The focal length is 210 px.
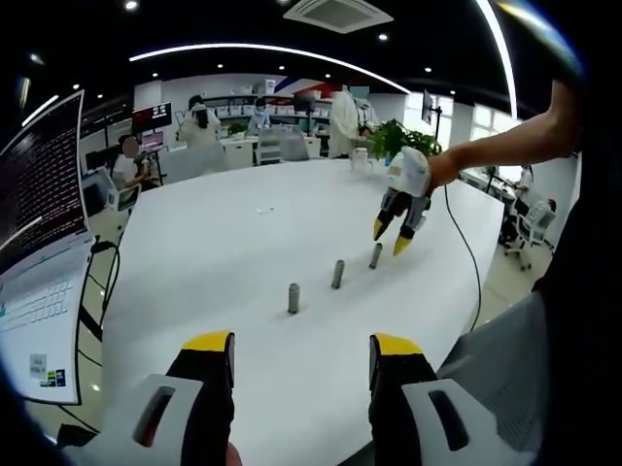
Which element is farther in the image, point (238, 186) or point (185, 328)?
point (238, 186)

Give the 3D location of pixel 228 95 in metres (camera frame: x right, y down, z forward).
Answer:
(-1.996, -3.809, 4.073)

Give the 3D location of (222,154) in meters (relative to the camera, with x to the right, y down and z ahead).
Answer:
(-0.582, -0.608, 1.256)

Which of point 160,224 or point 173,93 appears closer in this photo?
point 160,224

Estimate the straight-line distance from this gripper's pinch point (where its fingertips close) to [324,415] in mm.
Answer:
158

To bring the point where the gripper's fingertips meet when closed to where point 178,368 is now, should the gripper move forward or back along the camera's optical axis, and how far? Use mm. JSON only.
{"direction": "back", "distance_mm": 53}

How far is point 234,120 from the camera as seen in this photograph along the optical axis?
4.587 meters

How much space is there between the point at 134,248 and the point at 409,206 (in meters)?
0.671

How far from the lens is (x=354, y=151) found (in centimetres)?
103.9

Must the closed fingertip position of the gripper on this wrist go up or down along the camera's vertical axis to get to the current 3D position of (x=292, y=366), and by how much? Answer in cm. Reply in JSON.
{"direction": "down", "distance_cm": 10.4}

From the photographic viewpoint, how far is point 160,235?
0.479 metres

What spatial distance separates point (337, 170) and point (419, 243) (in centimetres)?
76.7

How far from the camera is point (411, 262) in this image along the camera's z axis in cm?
43.2

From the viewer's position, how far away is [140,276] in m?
0.340

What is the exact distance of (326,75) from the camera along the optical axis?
15.329 ft

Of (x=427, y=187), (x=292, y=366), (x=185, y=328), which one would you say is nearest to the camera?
(x=292, y=366)

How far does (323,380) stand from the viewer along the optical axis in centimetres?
21.9

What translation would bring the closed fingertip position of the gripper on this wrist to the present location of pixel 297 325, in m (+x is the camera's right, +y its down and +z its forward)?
(-0.015, 0.067, 0.176)

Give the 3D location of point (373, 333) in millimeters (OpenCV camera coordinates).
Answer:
(104, 140, 281)

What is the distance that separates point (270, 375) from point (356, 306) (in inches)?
7.02

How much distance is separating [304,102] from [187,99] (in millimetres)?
3259

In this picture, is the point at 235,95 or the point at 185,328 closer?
the point at 185,328

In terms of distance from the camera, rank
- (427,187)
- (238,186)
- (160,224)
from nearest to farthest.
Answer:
(427,187) < (160,224) < (238,186)

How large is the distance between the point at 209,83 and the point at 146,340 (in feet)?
20.008

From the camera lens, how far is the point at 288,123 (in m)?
5.007

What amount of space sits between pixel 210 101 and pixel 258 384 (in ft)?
19.518

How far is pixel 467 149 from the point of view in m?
0.256
